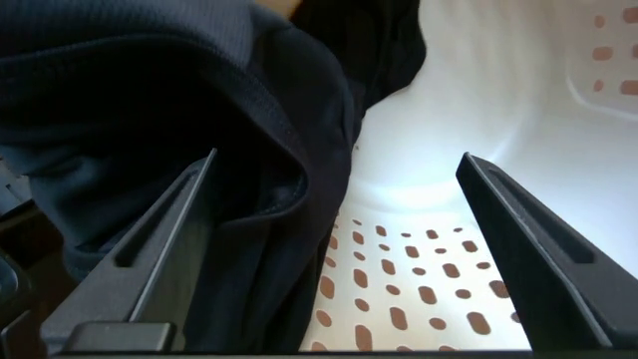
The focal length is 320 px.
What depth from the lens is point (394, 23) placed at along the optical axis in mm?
342

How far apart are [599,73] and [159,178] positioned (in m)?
0.399

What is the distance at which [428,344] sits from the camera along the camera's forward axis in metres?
0.241

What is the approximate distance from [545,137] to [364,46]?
21.8 centimetres

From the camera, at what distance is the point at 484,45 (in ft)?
1.160

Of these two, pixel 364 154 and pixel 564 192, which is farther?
pixel 364 154

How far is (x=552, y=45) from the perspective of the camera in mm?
336

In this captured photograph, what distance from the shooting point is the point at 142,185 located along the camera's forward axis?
14.3cm

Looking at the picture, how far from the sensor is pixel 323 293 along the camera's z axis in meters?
0.247

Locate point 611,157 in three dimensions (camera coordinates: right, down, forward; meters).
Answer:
(0.261, -0.021, 0.283)

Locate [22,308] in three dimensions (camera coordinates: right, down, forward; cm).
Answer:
(-28.0, 12.1, 30.1)

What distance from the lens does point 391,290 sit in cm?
28.7

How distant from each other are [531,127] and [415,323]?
0.257m

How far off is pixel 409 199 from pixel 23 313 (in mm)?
424

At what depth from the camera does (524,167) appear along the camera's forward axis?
34.6cm

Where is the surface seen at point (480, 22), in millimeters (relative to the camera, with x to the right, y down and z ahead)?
(176, -171, 345)

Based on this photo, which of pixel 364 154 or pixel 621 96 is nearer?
pixel 621 96

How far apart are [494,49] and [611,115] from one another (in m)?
0.128

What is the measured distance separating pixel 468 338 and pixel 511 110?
25.7 cm

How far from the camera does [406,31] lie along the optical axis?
349mm
